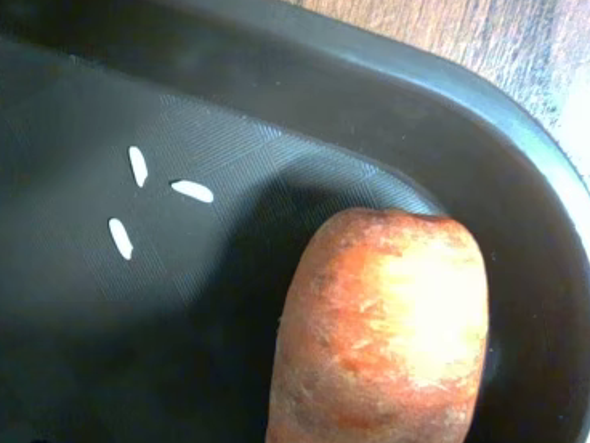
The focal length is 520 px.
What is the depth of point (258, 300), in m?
0.092
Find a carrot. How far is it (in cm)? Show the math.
Position in the image: (380, 355)
Opposite edges: (273, 383), (472, 408)
Size in the image = √((472 − 273)² + (408 − 383)²) = 201 px
Real size ≈ 2.8 cm
Depth = focal length × real size ÷ size in the image = 520 × 2.8 ÷ 201 = 7.2 cm
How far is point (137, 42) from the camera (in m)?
0.081
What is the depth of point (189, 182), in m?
0.088
